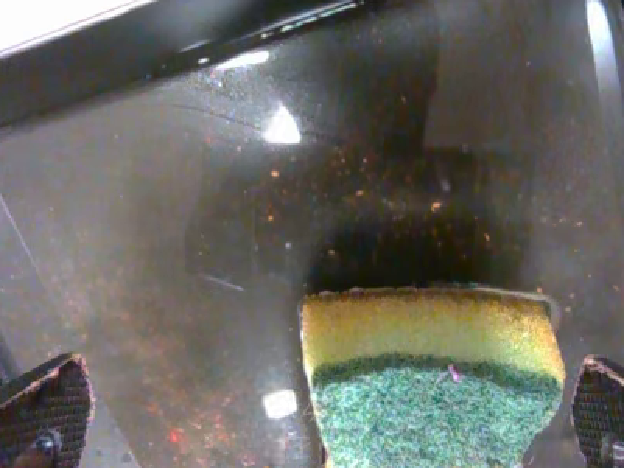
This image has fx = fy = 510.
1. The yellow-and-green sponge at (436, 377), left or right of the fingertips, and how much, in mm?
My estimate is 22 millimetres right.
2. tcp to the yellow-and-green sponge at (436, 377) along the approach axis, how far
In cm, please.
Roughly 0.8 centimetres.
